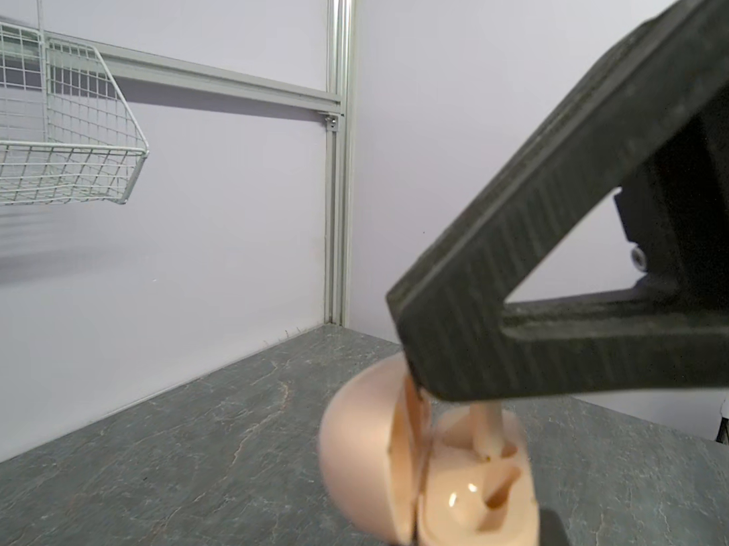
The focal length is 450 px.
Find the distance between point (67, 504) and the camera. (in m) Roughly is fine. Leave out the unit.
0.49

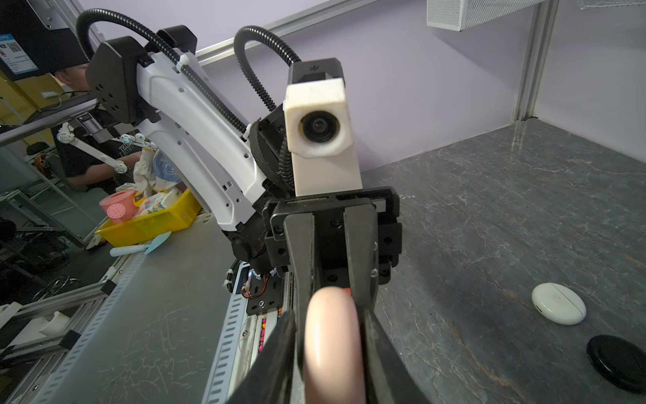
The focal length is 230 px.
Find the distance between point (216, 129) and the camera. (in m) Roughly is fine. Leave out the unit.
0.27

